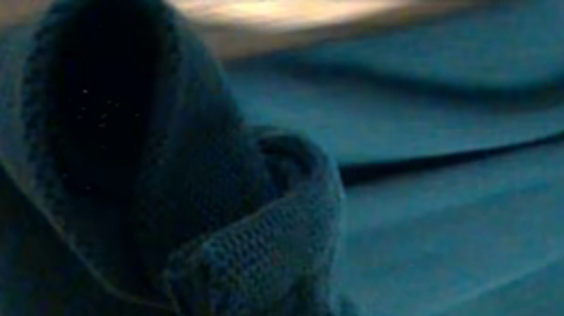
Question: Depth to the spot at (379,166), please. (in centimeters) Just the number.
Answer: 21.3

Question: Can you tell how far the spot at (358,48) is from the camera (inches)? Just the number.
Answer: 8.1

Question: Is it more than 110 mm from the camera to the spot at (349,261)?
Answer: yep

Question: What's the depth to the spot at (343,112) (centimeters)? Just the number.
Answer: 20.2

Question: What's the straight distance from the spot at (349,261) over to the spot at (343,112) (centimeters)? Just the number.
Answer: 4.3

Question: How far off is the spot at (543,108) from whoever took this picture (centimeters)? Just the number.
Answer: 23.2

